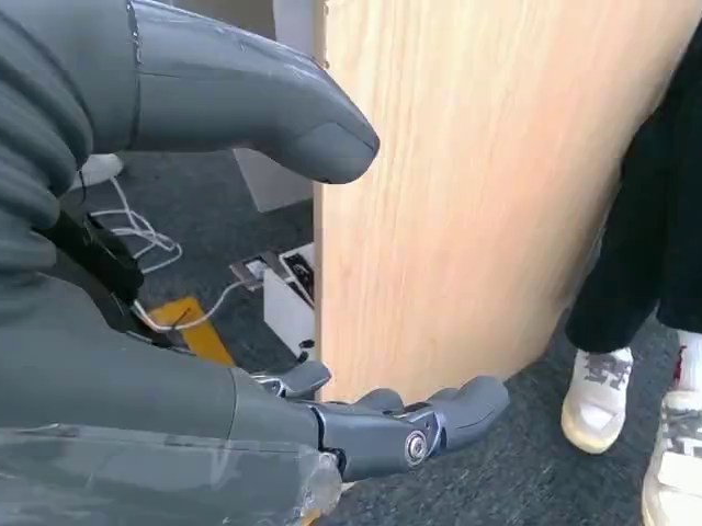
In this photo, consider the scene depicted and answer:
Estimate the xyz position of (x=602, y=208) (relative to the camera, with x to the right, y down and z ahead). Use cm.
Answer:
(39.7, -8.6, 72.1)

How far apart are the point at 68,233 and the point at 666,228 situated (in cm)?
69.2

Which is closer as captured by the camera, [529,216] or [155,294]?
[529,216]

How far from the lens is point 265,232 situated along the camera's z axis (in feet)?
4.105

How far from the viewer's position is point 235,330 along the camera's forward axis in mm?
978

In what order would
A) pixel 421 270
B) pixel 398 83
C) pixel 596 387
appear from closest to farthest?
1. pixel 398 83
2. pixel 421 270
3. pixel 596 387

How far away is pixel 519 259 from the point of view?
0.643 metres

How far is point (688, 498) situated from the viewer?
54.2 cm

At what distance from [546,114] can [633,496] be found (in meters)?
0.665

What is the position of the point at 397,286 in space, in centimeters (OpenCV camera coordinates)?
(5.0, 2.5, 50.1)

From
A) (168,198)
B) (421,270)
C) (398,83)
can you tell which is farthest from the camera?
(168,198)

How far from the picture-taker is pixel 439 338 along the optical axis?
62.7 cm

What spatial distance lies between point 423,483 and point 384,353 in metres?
0.324

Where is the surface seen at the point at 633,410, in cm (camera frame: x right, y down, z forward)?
(56.3, 29.4, 90.2)

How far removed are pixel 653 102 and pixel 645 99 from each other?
0.027 meters

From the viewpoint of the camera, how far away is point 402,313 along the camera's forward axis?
538mm

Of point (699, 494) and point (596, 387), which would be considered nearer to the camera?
point (699, 494)

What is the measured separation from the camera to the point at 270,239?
123.0 centimetres

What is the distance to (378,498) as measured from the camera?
28.84 inches

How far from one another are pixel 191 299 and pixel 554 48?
2.779 ft

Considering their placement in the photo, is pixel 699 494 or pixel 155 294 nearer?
pixel 699 494

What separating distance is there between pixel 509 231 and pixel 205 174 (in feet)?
3.593

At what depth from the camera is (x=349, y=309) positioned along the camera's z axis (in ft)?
1.545
